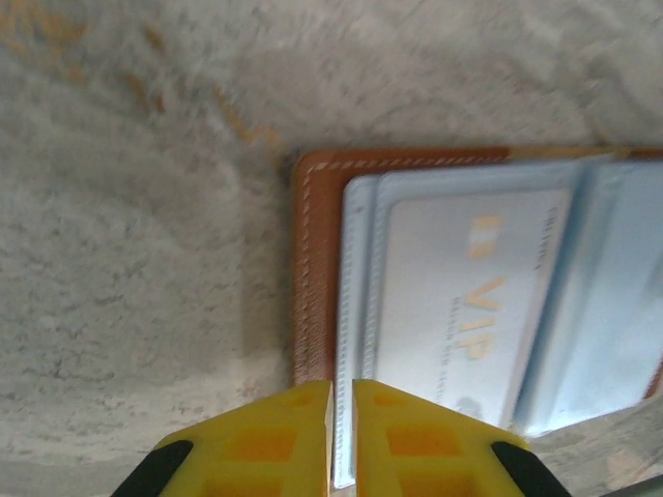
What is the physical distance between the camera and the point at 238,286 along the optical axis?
0.095m

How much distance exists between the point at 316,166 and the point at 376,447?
0.055 metres

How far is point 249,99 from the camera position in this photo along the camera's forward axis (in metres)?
0.080

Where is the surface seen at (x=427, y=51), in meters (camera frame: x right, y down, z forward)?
(0.020, -0.044, 0.089)

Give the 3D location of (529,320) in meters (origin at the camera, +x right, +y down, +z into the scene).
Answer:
(0.058, 0.021, 0.121)

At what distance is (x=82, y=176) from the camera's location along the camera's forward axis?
7.5 centimetres

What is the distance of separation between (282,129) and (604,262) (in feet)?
0.338

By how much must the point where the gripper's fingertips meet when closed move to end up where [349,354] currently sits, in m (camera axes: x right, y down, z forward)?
(0.002, -0.008, 0.012)

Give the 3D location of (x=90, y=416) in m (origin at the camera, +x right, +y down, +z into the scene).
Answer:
(-0.058, 0.040, 0.095)

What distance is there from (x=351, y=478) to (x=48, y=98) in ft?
0.416

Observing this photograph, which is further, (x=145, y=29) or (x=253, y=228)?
(x=253, y=228)

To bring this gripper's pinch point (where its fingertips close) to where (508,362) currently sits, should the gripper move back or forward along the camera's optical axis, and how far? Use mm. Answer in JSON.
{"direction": "forward", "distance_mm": 33}

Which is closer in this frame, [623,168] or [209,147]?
[209,147]

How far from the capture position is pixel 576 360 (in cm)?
13.5

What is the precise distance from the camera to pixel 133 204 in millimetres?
80

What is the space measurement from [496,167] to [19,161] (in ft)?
0.326

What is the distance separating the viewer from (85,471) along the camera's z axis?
0.100 meters

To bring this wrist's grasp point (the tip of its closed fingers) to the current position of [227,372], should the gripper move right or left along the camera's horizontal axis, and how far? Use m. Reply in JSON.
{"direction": "left", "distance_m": 0.029}

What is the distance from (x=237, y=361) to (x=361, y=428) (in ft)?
0.153

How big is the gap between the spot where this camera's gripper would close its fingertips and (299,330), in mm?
20

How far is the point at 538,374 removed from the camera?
0.435 feet

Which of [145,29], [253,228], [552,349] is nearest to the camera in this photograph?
[145,29]

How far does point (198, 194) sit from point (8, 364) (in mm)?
53

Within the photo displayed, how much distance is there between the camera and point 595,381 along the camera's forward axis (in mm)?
144

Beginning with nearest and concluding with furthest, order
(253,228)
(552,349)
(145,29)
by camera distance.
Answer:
(145,29), (253,228), (552,349)

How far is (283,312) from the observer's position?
0.335 feet

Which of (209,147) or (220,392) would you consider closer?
(209,147)
